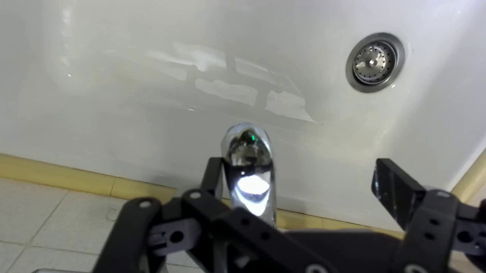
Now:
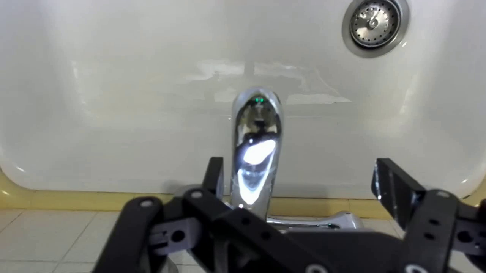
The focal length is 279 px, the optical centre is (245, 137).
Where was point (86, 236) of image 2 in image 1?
[58, 217]
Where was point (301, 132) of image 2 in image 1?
[285, 144]
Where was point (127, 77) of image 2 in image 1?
[123, 48]
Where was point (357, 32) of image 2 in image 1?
[357, 66]
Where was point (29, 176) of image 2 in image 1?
out of view
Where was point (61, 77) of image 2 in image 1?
[45, 28]
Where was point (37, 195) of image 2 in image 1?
out of view
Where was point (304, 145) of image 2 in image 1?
[287, 157]
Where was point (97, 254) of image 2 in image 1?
[72, 240]
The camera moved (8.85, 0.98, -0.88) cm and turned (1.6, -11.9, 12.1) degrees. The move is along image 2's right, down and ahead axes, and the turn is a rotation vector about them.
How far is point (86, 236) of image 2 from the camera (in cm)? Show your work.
In image 1: (58, 217)
Lens distortion: small
Without the rotation = (58, 217) rotated by (-1.6, 11.9, -12.1) degrees = (150, 245)
Disparity in x = 150 - 86 = 64 px
Pixels from centre = 150 - 245 = -95 px
Depth = (focal length * move right - pixels from centre * move ahead) / disparity = (279 * 8.85 - (-95) * (-0.88)) / 64 = (2469.15 - 83.6) / 64 = 2385.55 / 64 = 37.3 cm
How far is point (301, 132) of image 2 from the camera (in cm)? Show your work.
In image 1: (285, 144)
Lens distortion: small
Without the rotation = (285, 144) rotated by (-1.6, 11.9, -12.1) degrees = (348, 137)
Disparity in x = 348 - 301 = 47 px
Pixels from centre = 348 - 245 = 103 px
Depth = (focal length * move right - pixels from centre * move ahead) / disparity = (279 * 8.85 - 103 * (-0.88)) / 47 = (2469.15 - (-90.64)) / 47 = 2559.79 / 47 = 54.5 cm
